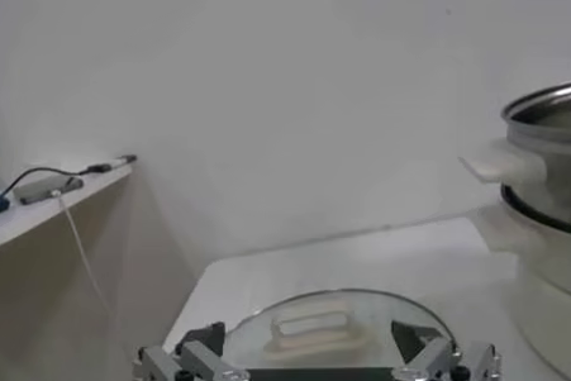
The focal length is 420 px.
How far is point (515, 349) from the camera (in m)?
0.404
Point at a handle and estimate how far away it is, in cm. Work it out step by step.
Pixel: (507, 165)
Endpoints: (461, 162), (545, 162)
Apparent span = 545 - 461 = 84 px
Real span ~ 6.5 cm
Depth = focal length * real span / apparent span = 420 * 6.5 / 84 = 32.5 cm
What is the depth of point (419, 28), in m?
0.625
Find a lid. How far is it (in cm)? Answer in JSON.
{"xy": [324, 328], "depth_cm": 42.8}
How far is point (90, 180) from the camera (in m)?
0.638
